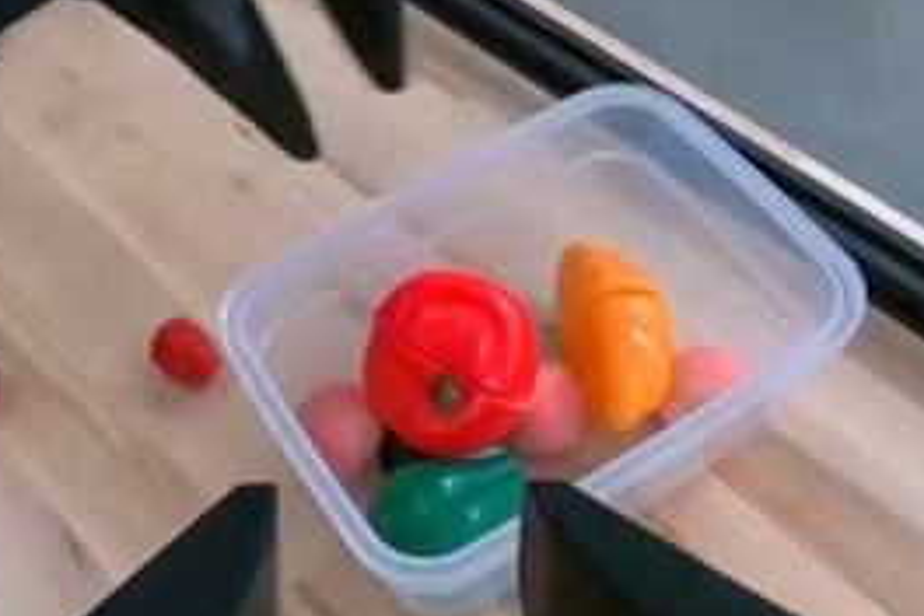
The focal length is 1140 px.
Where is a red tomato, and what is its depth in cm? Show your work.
Pixel: (449, 365)
Opposite edges: (425, 453), (476, 275)
Apparent size = √((476 − 425)² + (453 − 275)²) = 185 px
True size ≈ 6.0 cm
Distance from the camera = focal length × true size / apparent size = 1140 × 6.0 / 185 = 37.0 cm
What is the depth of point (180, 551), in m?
0.088
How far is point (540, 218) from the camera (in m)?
0.446
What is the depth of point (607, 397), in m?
0.382
